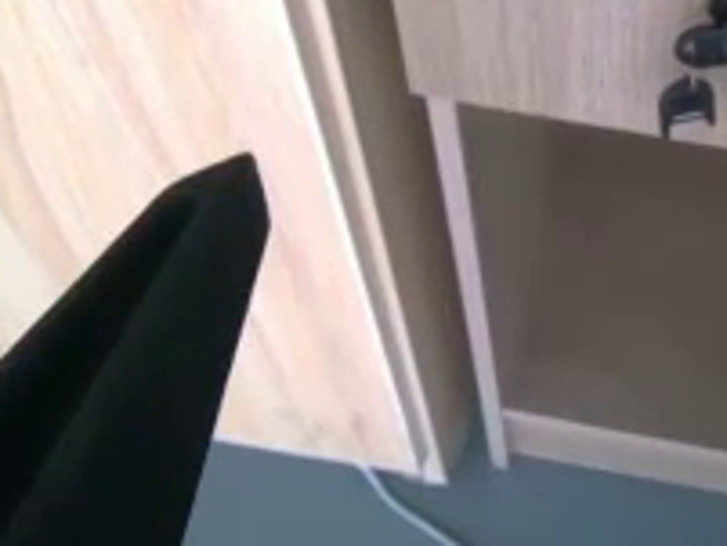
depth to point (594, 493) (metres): 1.060
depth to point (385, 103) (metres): 0.619
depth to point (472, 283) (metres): 0.761
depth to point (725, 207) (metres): 1.023
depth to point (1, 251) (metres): 0.796
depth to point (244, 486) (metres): 1.126
